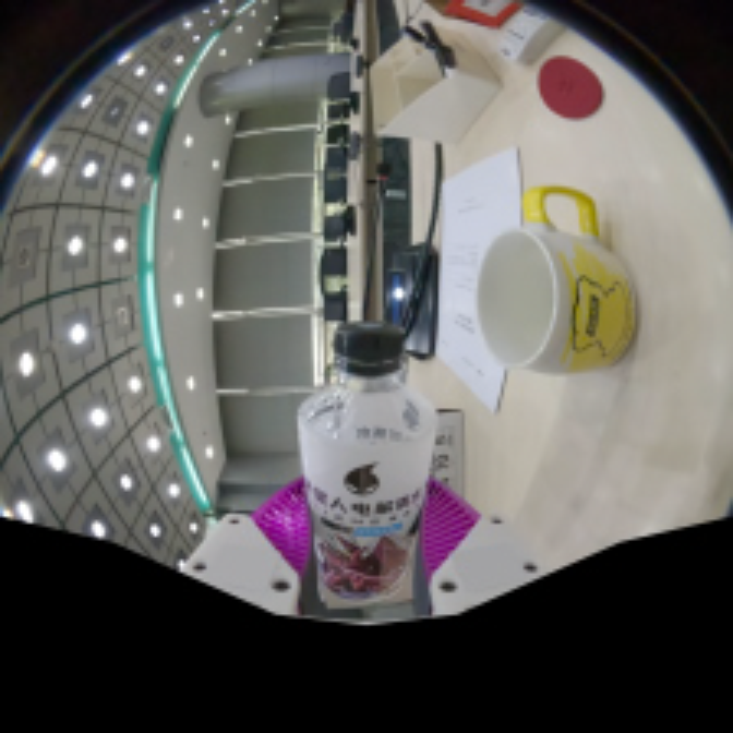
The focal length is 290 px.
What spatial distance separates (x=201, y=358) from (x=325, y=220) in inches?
122.68

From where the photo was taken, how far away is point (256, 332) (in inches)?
192.21

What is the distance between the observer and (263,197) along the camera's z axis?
4526 mm

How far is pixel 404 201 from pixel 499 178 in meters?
1.660

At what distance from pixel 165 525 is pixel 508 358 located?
3.813 meters

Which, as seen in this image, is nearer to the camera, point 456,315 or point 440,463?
point 440,463

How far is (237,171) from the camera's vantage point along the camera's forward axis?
14.133 feet

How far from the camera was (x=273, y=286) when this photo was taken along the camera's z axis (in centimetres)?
483.0

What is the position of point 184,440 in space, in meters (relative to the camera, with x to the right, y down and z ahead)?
(-2.558, 1.049, 3.286)

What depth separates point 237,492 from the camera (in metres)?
4.215

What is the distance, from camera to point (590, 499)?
5.70 inches

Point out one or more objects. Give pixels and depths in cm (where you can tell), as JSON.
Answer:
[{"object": "clear plastic bottle", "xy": [368, 459]}, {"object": "black cap", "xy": [374, 341]}, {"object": "yellow mug", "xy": [544, 289], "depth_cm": 13.7}, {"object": "pale sheet", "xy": [485, 204], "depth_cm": 27.5}, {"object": "dark cable", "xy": [433, 217]}, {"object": "tabletop", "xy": [643, 184]}]

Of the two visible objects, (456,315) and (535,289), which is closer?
(535,289)

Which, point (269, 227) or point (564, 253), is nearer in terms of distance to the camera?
point (564, 253)

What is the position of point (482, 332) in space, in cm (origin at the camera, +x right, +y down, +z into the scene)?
(7.4, -2.1, 17.4)

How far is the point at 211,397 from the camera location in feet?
14.639

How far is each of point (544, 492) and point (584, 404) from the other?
93 mm

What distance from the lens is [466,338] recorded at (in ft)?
1.199
